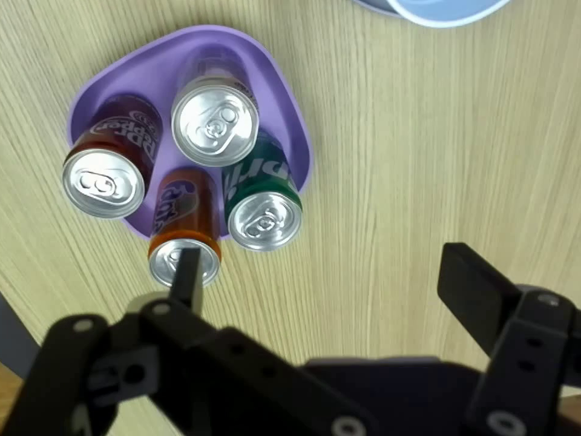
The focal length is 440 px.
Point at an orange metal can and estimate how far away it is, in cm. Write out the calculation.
Position in the image: (184, 229)
Endpoints: (152, 226), (218, 225)
Span in pixels = sqrt((218 - 152)^2 + (226 - 225)^2) = 66 px
Physical span: about 5.1 cm
Distance = focal length * physical span / span in pixels = 440 * 5.1 / 66 = 34.0 cm
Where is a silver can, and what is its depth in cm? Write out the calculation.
Position in the image: (213, 105)
Endpoints: (172, 105), (256, 105)
Span in pixels = 256 - 172 = 84 px
Physical span: about 5.0 cm
Distance = focal length * physical span / span in pixels = 440 * 5.0 / 84 = 26.2 cm
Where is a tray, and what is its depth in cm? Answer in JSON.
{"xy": [144, 73], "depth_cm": 35.1}
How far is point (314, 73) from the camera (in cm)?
36.5
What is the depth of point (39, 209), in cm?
42.8
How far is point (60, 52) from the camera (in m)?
0.35
